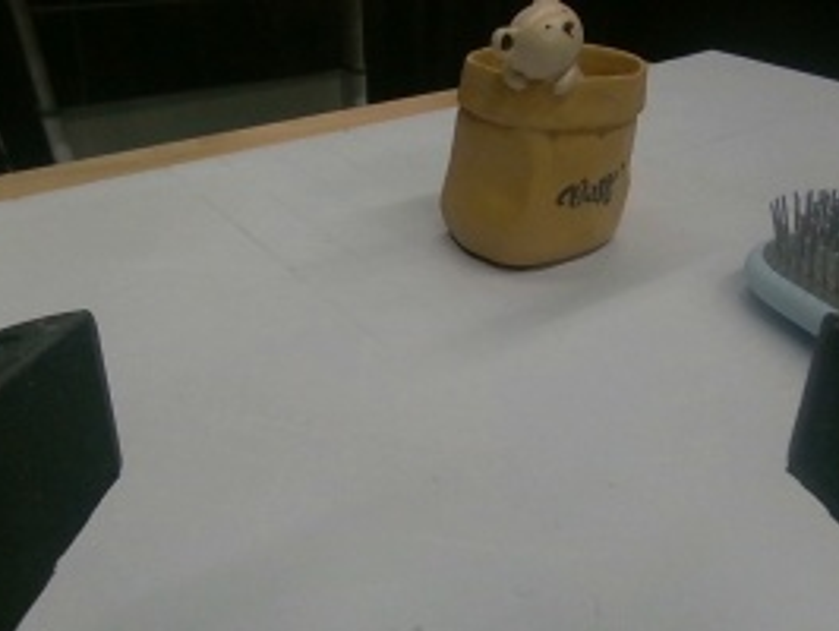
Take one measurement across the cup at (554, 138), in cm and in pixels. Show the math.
Real span ≈ 7.4 cm
Endpoints: (455, 120), (629, 152)
Apparent span = sqrt((629 - 455)^2 + (152 - 120)^2) = 177 px
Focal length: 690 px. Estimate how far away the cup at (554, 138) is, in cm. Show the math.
Distance from the camera = focal length * real span / apparent span = 690 * 7.4 / 177 = 28.8 cm
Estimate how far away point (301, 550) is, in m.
0.18
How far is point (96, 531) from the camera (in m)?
0.18
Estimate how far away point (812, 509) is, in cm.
19.0
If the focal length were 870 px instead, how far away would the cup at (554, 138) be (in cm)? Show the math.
Distance from the camera = focal length * real span / apparent span = 870 * 7.4 / 177 = 36.4 cm
